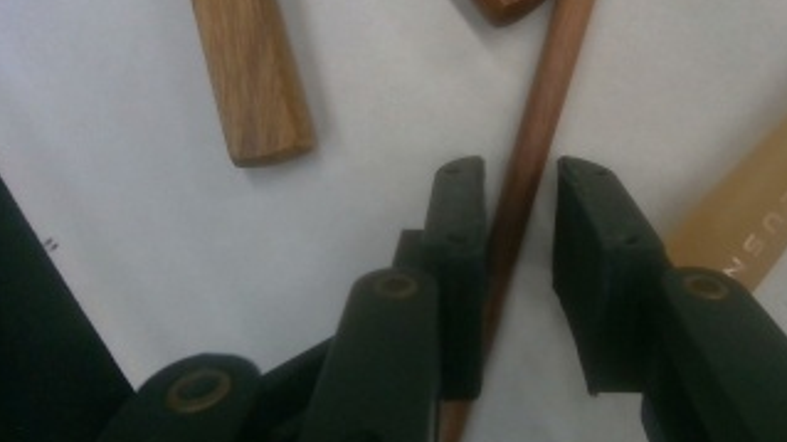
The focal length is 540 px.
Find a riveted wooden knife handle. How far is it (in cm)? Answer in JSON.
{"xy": [265, 117], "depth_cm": 10.3}
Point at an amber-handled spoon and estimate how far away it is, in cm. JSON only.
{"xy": [741, 228], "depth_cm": 9.5}
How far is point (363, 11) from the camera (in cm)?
11.2
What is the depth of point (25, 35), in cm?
11.6
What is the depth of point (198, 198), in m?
0.115
